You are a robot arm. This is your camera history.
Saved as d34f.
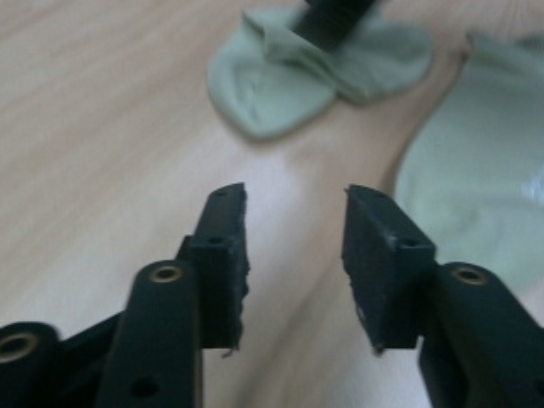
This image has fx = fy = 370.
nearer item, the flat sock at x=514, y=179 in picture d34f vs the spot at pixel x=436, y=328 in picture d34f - the spot at pixel x=436, y=328 in picture d34f
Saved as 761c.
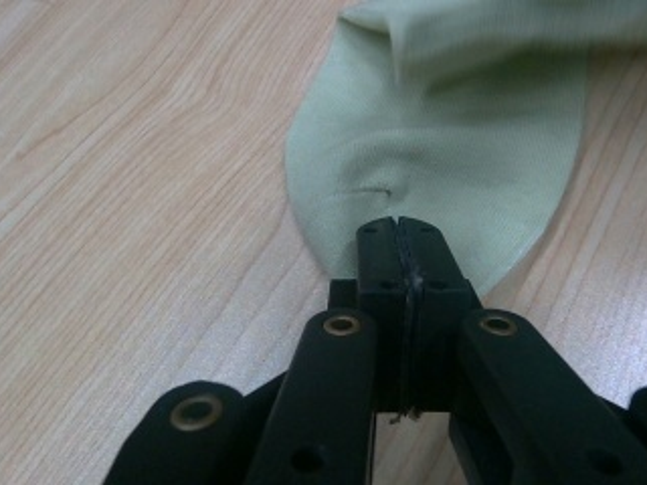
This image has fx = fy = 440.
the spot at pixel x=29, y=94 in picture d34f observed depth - 20.6 centimeters
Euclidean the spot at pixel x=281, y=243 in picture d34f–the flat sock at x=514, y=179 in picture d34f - 11.3 centimeters
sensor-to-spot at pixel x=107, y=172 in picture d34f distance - 17.6 centimeters
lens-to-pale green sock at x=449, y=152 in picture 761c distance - 10.6 centimeters
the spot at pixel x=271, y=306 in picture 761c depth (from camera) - 11.7 centimeters
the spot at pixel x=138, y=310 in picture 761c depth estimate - 12.6 centimeters
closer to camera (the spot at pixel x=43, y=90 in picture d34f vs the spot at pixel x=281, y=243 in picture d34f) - the spot at pixel x=281, y=243 in picture d34f
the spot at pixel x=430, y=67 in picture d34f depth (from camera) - 22.0 centimeters
